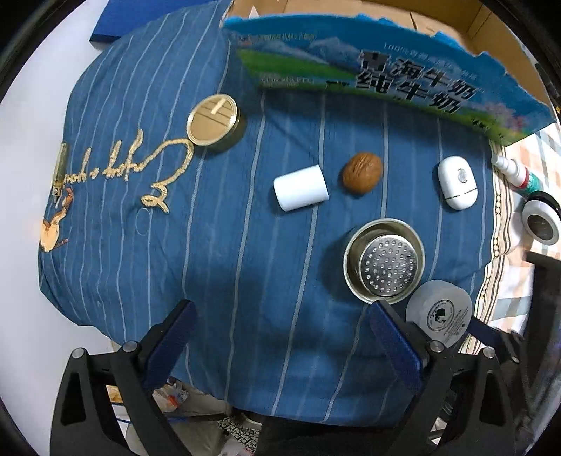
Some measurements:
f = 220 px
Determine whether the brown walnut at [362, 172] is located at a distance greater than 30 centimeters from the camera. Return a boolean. False
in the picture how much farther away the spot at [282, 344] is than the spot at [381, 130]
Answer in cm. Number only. 3.0
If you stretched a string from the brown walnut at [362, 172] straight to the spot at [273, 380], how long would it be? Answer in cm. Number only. 26.0
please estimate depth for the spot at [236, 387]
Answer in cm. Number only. 23.8
